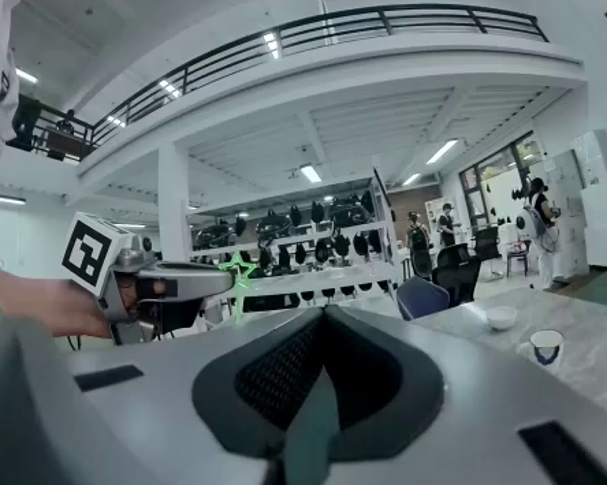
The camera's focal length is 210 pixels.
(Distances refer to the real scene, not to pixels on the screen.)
distance the point at x=231, y=175 to the point at x=239, y=23	8 feet
the point at x=326, y=134 depth (from camera)	9 feet
est. distance the point at x=326, y=134 to the point at x=171, y=59	8 feet
